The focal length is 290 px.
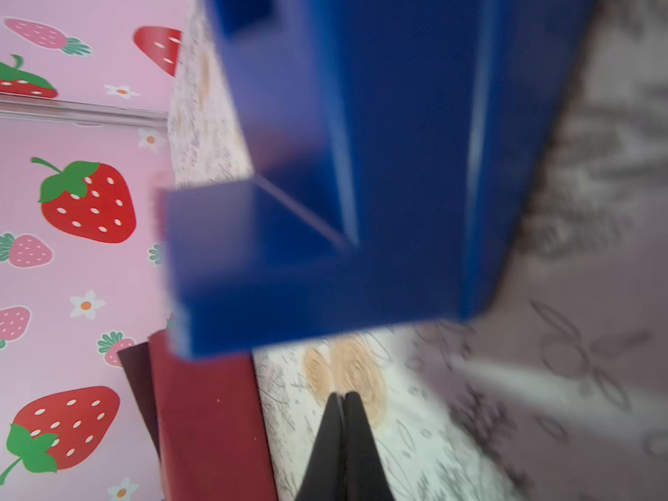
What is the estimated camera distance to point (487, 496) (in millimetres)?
80

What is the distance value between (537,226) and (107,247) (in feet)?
2.901

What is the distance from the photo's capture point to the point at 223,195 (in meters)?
0.067

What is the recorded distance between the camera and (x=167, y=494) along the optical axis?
22.8cm

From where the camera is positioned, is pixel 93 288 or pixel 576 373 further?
pixel 93 288

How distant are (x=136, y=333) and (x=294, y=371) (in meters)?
0.741

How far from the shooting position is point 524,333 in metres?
0.066

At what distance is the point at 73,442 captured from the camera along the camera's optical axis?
0.699 m

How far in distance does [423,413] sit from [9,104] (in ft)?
3.048

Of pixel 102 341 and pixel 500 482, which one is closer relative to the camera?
pixel 500 482

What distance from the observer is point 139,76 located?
23.10 inches

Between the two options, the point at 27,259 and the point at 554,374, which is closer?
the point at 554,374

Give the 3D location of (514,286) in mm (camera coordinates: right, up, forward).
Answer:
(42, -8, 67)

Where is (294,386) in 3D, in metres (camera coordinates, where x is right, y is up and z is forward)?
(-0.025, -0.083, 0.195)

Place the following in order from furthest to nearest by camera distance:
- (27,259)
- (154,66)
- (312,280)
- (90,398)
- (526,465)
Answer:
(90,398), (27,259), (154,66), (526,465), (312,280)

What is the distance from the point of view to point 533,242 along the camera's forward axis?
0.062 meters

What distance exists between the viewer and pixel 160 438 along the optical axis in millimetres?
233

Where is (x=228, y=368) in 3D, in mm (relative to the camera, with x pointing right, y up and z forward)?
(-92, -96, 264)

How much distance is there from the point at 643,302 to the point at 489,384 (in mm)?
38

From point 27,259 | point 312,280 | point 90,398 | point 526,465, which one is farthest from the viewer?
point 90,398

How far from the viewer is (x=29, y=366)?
660mm

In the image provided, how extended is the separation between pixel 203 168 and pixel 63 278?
0.552 metres

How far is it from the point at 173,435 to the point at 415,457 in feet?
0.687
